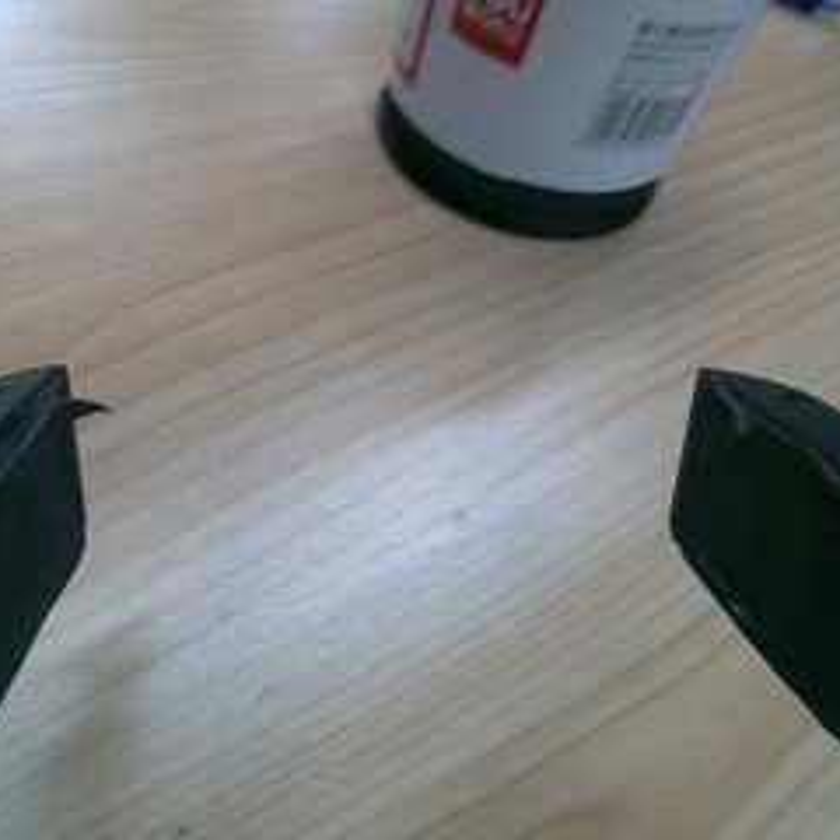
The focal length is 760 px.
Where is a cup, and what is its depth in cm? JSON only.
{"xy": [561, 106], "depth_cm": 17.1}
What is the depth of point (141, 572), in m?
0.133
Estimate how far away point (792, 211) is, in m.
0.220
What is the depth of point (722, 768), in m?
0.128
